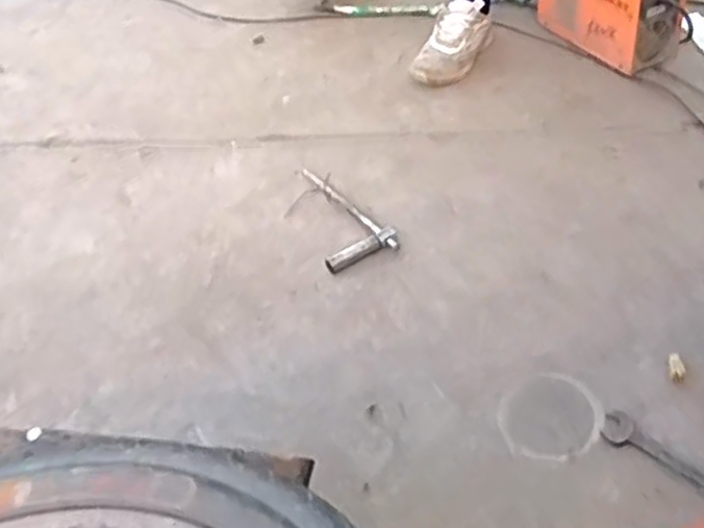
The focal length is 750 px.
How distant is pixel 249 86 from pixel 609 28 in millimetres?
646

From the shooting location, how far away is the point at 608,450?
788 mm

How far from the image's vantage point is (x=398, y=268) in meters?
1.039

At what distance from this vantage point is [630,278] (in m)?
0.964

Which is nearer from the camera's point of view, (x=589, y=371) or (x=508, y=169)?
(x=589, y=371)

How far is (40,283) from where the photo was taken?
106.7 cm

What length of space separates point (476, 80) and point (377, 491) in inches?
30.78

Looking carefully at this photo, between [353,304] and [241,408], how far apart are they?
19.6 centimetres

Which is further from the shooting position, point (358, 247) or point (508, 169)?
point (508, 169)

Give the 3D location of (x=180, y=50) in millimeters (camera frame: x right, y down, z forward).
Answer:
(-313, -403, 1458)

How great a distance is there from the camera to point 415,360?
3.042 ft

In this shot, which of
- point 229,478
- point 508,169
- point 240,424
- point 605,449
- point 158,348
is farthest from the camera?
point 508,169

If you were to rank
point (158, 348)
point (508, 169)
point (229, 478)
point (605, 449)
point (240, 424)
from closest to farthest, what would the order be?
point (229, 478), point (605, 449), point (240, 424), point (158, 348), point (508, 169)

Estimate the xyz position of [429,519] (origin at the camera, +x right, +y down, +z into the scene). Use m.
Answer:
(0.083, 0.257, 0.784)

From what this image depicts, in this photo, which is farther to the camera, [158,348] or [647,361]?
[158,348]

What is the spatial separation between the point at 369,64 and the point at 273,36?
0.211m

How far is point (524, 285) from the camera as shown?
980mm

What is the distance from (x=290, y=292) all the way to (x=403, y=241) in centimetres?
17.5

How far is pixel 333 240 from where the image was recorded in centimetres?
105.5

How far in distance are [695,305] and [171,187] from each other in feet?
2.517

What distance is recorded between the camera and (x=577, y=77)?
4.279 feet

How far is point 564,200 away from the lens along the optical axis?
110.6 centimetres

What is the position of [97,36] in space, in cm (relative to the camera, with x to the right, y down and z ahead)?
(-46.0, -42.4, 146.4)
